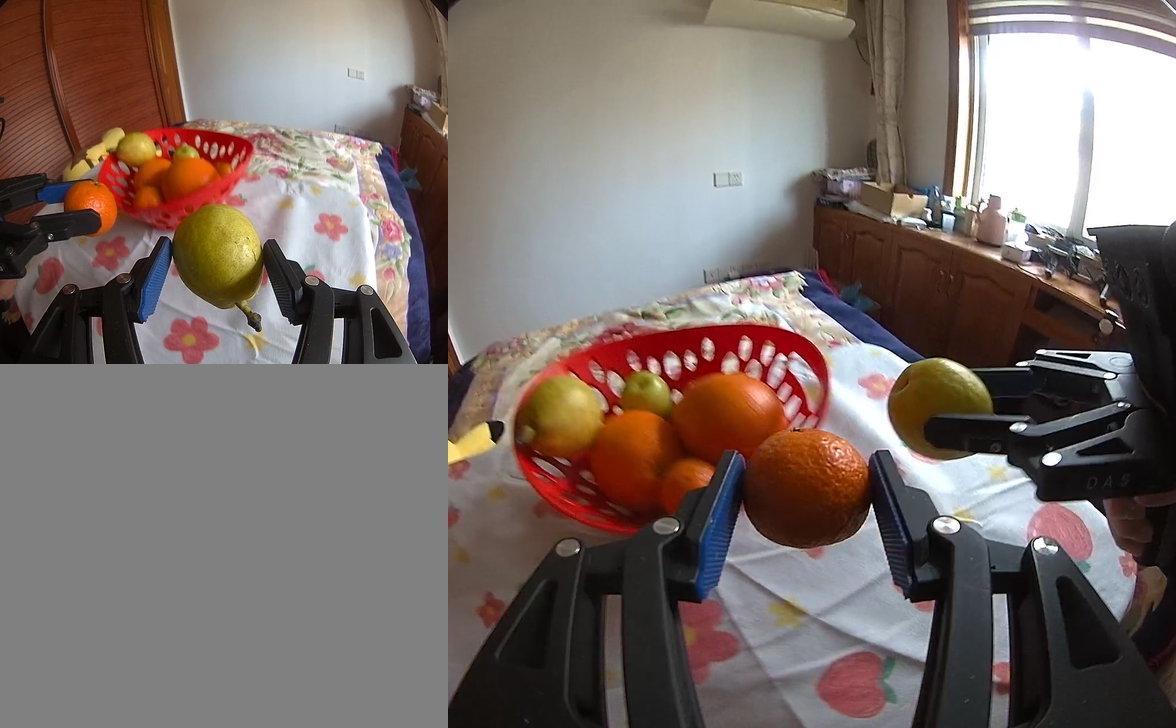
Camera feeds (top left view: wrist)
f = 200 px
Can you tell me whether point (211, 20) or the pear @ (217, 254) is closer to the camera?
the pear @ (217, 254)
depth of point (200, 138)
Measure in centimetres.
37.9 centimetres
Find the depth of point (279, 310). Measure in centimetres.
17.1 centimetres
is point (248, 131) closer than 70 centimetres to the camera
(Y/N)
N
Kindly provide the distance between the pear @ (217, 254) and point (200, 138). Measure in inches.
12.3 inches
